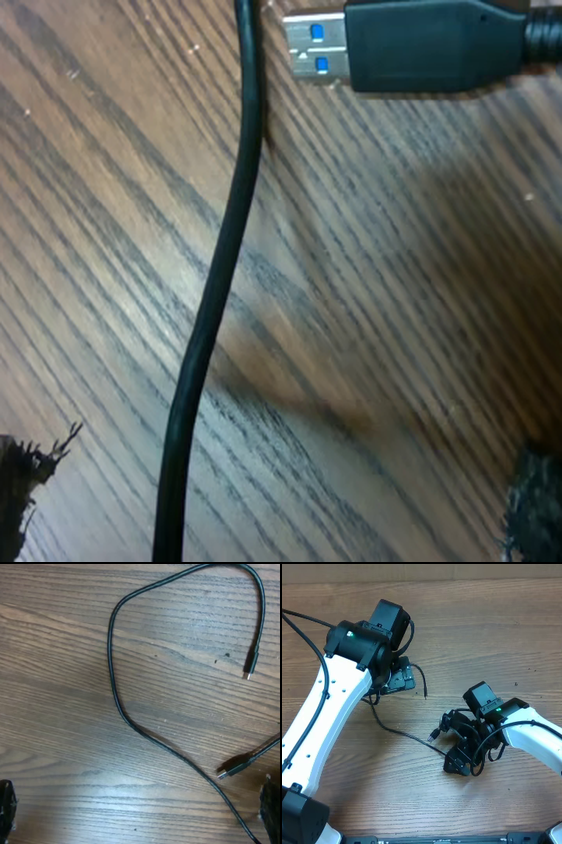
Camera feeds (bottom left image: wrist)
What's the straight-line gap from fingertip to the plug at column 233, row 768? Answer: roughly 9.2 inches
